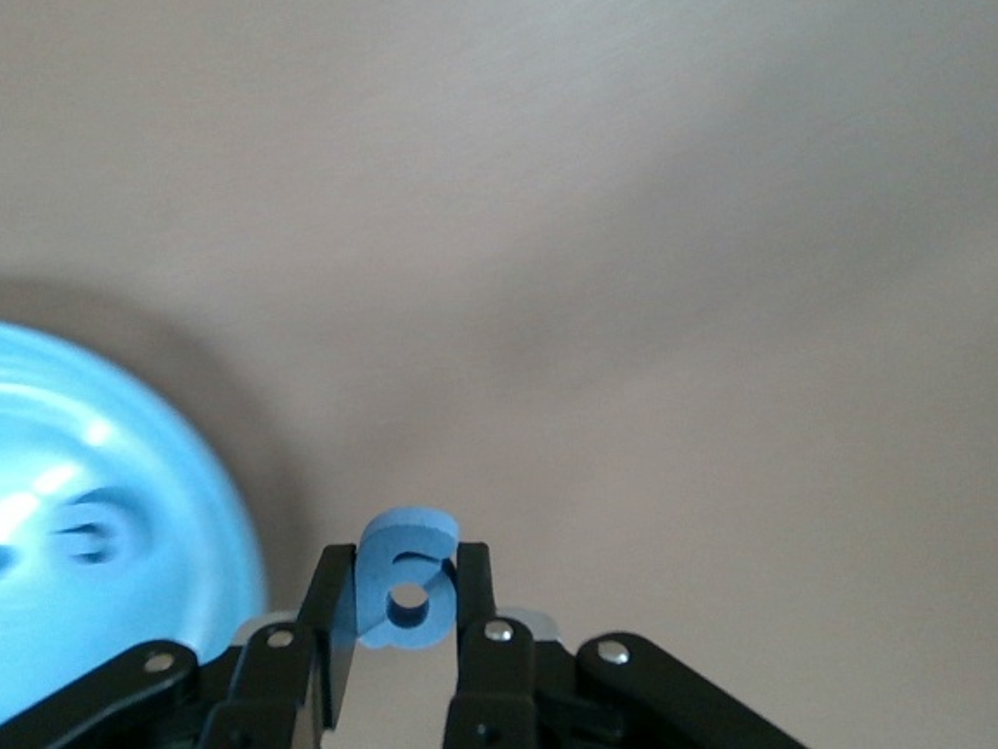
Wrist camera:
Q: Set the gripper width for the blue foam letter: how wide is it in mm? Format: JSON
A: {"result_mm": 22}
Q: From the image, estimate how long the blue foam letter really is. In mm, please. Format: JSON
A: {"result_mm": 31}
Q: From the camera, how far is the blue foam letter in mm? Format: JSON
A: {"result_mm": 146}
